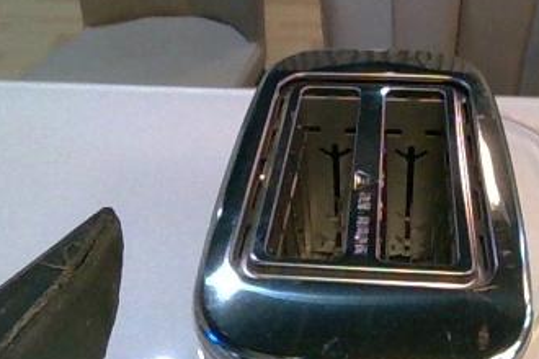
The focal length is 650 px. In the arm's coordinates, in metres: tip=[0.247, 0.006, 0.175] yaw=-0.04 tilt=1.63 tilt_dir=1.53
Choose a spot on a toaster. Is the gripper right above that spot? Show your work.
Toaster: pixel (365, 247)
Going straight down, the gripper lands: below the picture
Error right in the picture ~ 0.002 m
Error up in the picture ~ 0.161 m
Picture right, in the arm's axes = (cos(yaw), sin(yaw)) = (cos(-0.04), sin(-0.04)) = (0.999, -0.040)
Picture up, in the arm's axes = (-sin(yaw), cos(yaw)) = (0.040, 0.999)
Move = error right * picture right + error up * picture up = 0.002 * (0.999, -0.040) + 0.161 * (0.040, 0.999) = (0.008, 0.161) m
New position = tip + move = (0.247, 0.006) + (0.008, 0.161) = (0.255, 0.167) m
Length of the move = sqrt(0.008**2 + 0.161**2) = 0.161 m
Lined up (within 0.02 m)? 0.161 >= 0.02, so no
